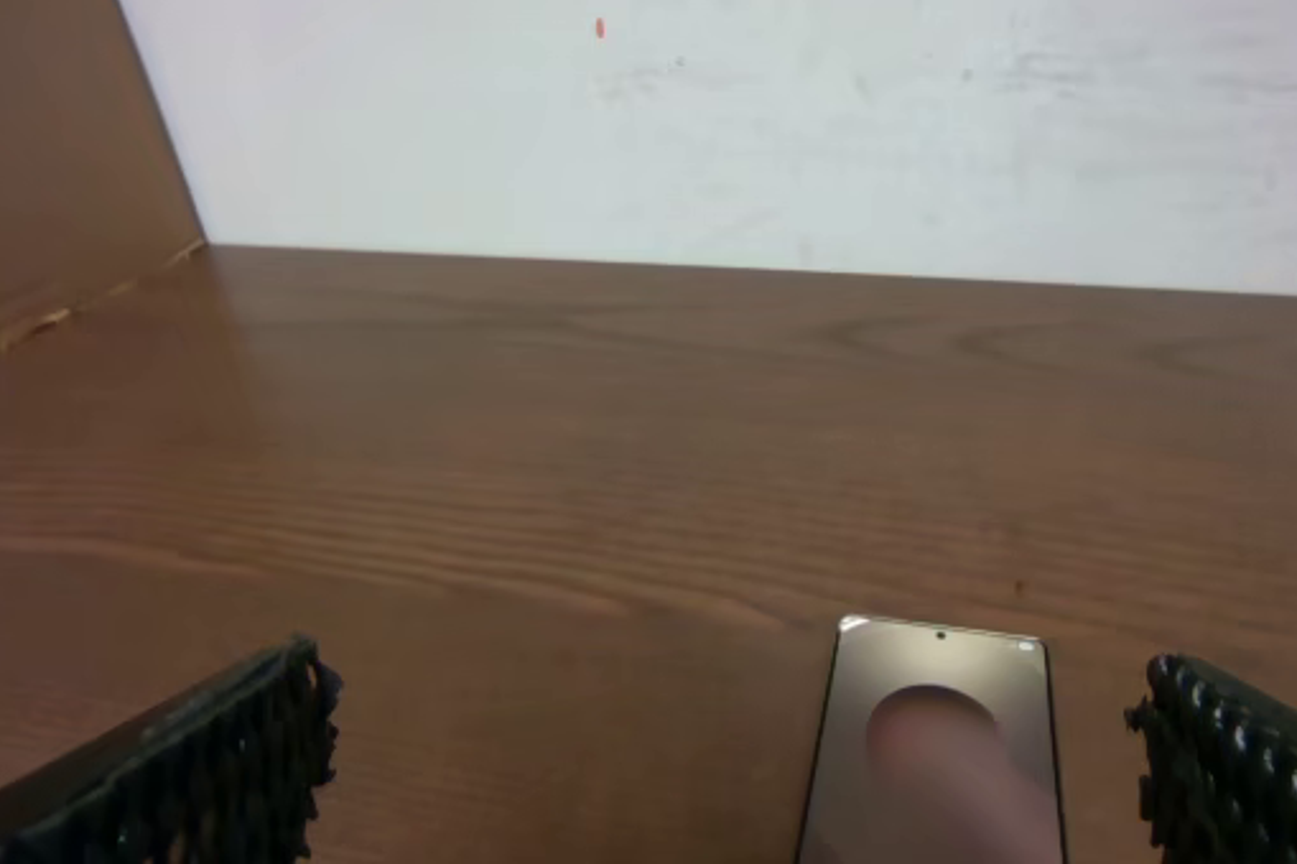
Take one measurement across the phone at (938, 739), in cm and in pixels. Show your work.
Actual size ≈ 7.6 cm
Edges: (819, 739), (1053, 739)
Size in pixels = 1053 - 819 = 234 px
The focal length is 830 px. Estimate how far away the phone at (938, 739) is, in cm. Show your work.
Distance = focal length × actual size / size in pixels = 830 × 7.6 / 234 = 27.0 cm
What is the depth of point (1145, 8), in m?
0.503
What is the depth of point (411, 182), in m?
0.627
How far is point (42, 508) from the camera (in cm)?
38.6
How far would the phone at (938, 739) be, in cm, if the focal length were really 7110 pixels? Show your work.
Distance = focal length × actual size / size in pixels = 7110 × 7.6 / 234 = 230.9 cm
